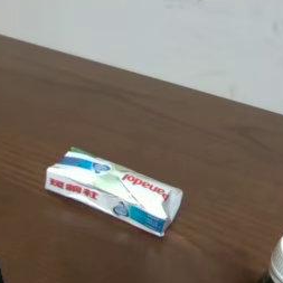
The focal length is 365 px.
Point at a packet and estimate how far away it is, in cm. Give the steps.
Pixel: (114, 190)
Endpoints: (51, 165), (176, 215)
Size in pixels = √((176 - 51)² + (215 - 165)²) = 135 px
Physical size ≈ 12.5 cm
Depth = focal length · physical size / size in pixels = 365 · 12.5 / 135 = 33.8 cm
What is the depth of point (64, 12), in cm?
61.9
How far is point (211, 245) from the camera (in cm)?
33.2
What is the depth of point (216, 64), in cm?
58.7
